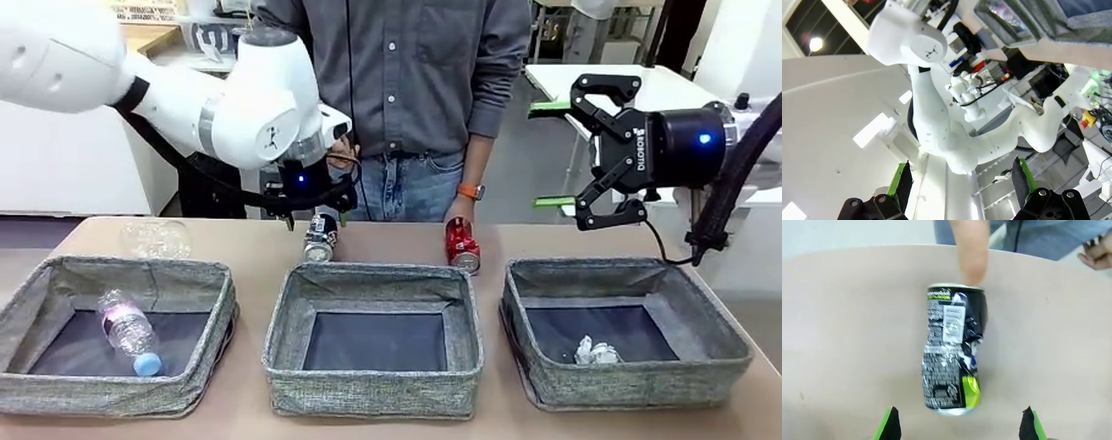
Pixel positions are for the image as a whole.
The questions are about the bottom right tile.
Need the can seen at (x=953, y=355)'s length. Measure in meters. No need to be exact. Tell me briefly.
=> 0.10 metres, roughly.
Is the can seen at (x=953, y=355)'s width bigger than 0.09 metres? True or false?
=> False.
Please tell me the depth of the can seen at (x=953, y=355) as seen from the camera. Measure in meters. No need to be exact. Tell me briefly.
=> Around 0.18 metres.
